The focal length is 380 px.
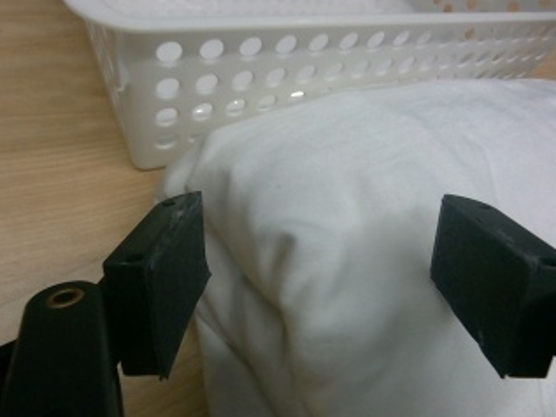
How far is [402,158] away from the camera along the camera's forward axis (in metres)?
0.14

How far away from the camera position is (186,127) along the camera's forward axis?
16.3 cm

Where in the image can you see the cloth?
(370, 226)

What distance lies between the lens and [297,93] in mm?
174

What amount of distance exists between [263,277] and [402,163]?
0.222ft

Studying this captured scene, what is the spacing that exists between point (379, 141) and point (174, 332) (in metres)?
0.11

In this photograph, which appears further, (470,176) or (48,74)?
(48,74)

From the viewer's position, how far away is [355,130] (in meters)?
0.15

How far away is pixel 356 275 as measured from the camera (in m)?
0.12

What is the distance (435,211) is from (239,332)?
7.7cm

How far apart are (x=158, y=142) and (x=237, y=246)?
71 mm

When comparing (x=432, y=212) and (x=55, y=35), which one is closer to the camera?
(x=432, y=212)

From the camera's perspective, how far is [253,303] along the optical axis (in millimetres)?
126

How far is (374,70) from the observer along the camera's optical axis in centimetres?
18.3

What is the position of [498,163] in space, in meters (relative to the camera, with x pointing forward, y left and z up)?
(0.156, -0.092, 0.019)

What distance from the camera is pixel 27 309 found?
6.5 centimetres

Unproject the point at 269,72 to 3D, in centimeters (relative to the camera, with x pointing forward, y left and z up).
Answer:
(15.4, 0.3, 5.5)
